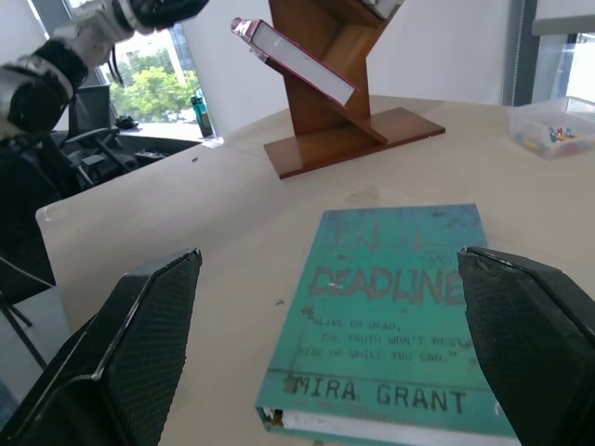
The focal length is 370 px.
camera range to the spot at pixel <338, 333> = 27.1 centimetres.
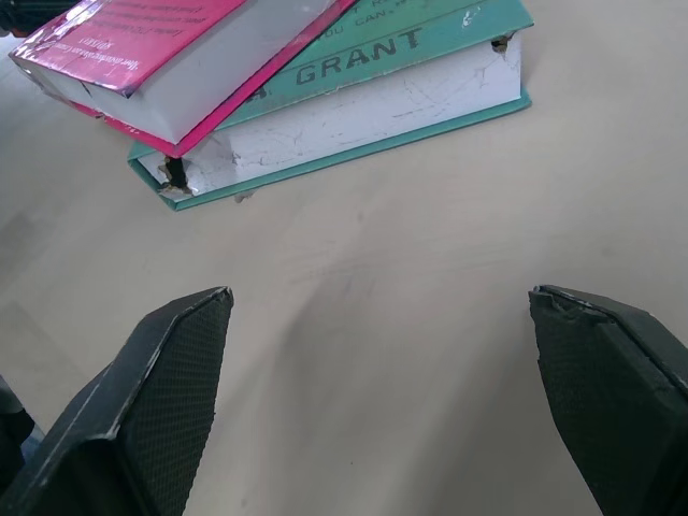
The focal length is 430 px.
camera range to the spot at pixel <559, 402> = 8.4 centimetres.
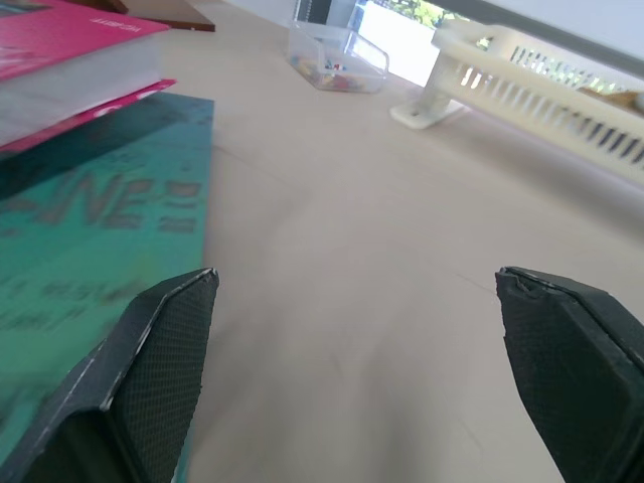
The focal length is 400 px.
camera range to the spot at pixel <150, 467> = 6.2 centimetres.
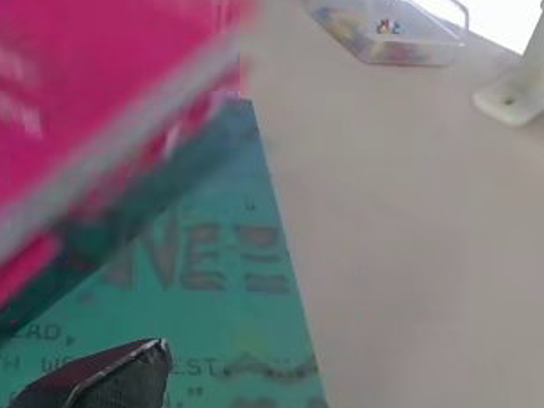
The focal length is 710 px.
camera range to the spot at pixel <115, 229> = 25.3 centimetres.
